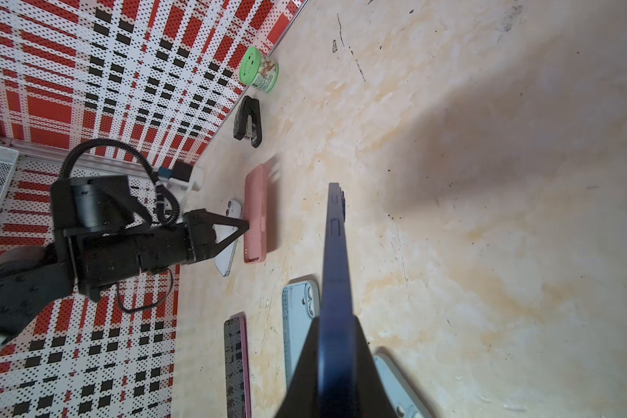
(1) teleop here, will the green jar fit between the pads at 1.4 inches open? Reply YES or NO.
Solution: NO
